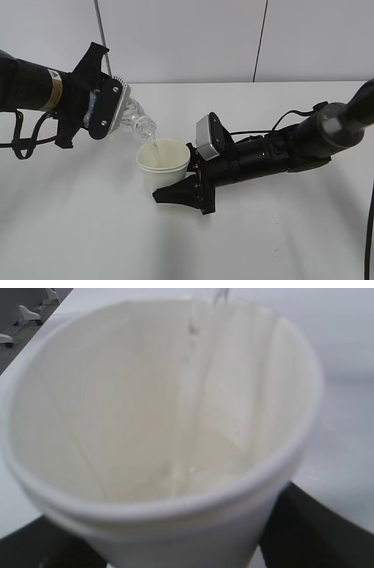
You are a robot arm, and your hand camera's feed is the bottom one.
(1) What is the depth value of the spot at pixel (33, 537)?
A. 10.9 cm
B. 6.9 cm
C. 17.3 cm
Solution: B.
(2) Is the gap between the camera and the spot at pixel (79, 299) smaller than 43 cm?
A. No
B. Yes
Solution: A.
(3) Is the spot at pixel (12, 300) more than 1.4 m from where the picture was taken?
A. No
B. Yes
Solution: B.
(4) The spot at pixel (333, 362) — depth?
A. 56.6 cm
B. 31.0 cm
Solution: B.
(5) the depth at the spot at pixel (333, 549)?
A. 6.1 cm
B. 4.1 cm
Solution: A.
